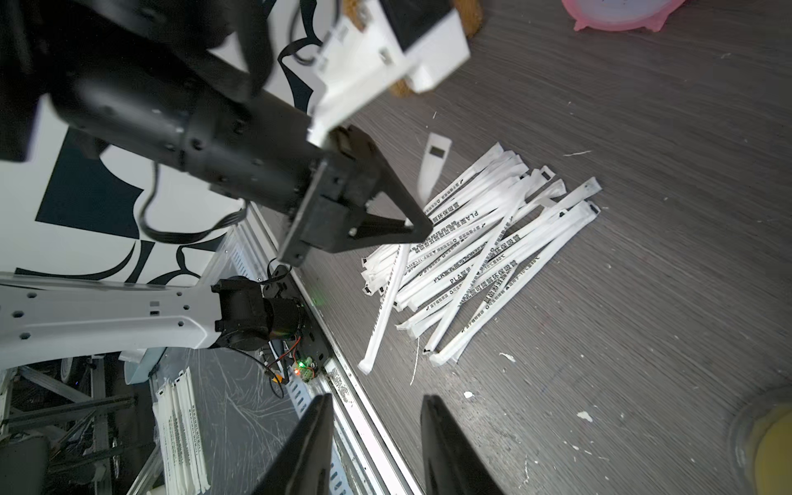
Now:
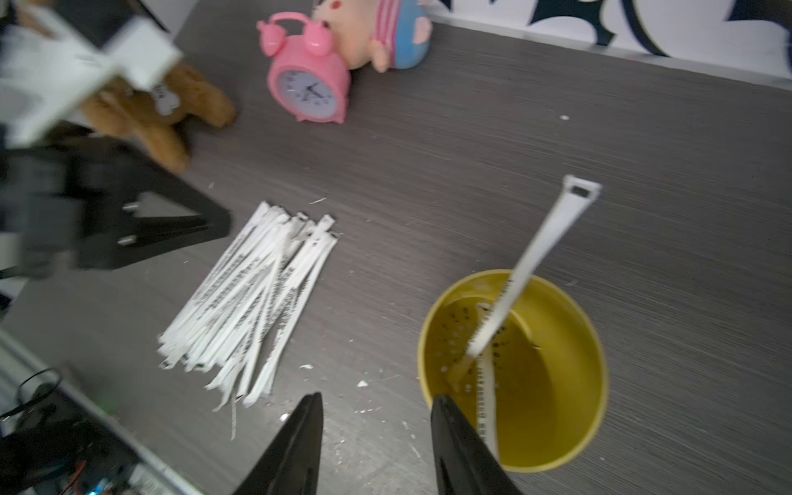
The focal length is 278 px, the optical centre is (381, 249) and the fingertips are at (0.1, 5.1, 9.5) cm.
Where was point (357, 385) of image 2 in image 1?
[577, 413]
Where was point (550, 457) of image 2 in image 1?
out of view
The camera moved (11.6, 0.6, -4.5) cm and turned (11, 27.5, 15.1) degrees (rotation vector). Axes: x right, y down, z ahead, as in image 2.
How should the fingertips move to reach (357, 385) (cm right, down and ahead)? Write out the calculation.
Match in image 1: (577, 413)
Lens distortion: small
Corrected for the turn = (577, 413) rotated by (-11, -27.5, -15.1) degrees = (466, 410)
Disparity in x = 466 - 357 = 109 px
Pixels from centre = 466 - 381 = 85 px
Depth = (focal length * move right - pixels from centre * move ahead) / disparity = (278 * 11.6 - 85 * (-4.5)) / 109 = (3224.8 - (-382.5)) / 109 = 3607.3 / 109 = 33.1 cm
Right of the camera ~ -2.8 cm
Down from the camera ~ 15.0 cm
From the fingertips = (right, down, depth) - fingertips = (-2.8, 15.0, 33.1) - (0.1, 5.1, 9.5) = (-2.9, 9.9, 23.6) cm
If I closed now, would that point be between the fingertips? no
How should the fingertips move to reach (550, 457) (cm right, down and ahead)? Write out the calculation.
Match in image 1: out of view, so can't triangulate
Depth by eye ~ 17.7 cm
Right of the camera ~ 10.9 cm
Down from the camera ~ 12.4 cm
From the fingertips = (right, down, depth) - fingertips = (10.9, 12.4, 17.7) - (0.1, 5.1, 9.5) = (10.8, 7.3, 8.2) cm
If I closed now, would that point be between the fingertips? no
